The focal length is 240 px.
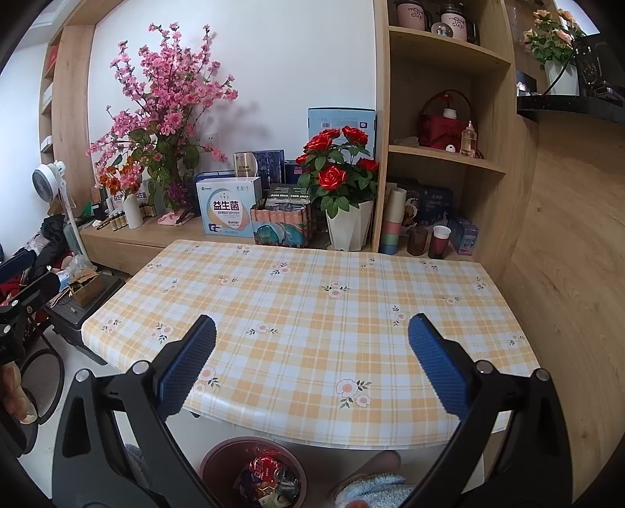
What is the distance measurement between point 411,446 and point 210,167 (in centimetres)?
137.1

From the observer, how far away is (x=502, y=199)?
594 millimetres

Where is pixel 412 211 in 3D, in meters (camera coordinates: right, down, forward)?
(0.394, -0.153, 0.894)

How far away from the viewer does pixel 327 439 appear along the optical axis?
0.986 ft

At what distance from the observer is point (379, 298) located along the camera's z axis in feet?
1.948

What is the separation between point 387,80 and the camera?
0.515 m

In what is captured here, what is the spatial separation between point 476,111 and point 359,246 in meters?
0.748

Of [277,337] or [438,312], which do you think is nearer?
[277,337]

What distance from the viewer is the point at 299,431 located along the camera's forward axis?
1.017 ft

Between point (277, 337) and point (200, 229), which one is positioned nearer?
point (277, 337)

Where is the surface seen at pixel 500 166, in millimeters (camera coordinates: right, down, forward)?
(617, -277, 578)

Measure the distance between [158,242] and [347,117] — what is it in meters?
0.994

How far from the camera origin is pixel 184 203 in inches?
44.36

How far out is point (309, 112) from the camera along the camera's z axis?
0.861m

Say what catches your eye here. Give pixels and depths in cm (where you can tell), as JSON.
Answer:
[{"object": "red can", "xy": [266, 471]}, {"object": "table", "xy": [313, 313], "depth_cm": 55.2}, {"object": "fan", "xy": [51, 180]}, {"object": "dark red bin", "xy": [219, 465]}, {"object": "low wooden counter", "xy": [129, 235], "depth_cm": 105.3}]

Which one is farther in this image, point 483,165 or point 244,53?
point 244,53

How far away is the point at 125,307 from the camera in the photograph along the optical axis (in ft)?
1.728

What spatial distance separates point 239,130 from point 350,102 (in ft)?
1.771
